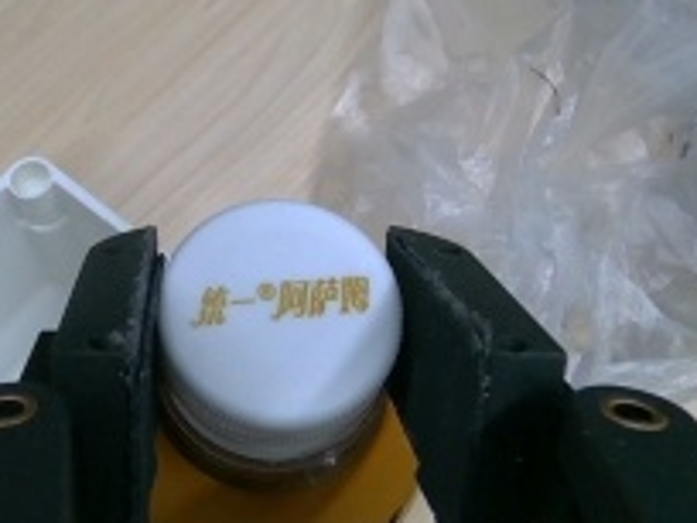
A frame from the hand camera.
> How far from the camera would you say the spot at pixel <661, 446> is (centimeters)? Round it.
7 centimeters
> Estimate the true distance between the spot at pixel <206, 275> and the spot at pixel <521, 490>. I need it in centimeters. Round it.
4 centimeters
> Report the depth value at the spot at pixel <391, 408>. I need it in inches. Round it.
4 inches
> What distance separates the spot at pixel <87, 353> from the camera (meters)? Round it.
0.07 meters
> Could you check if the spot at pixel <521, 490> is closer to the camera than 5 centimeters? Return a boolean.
false
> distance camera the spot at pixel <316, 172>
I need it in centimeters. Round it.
38 centimeters
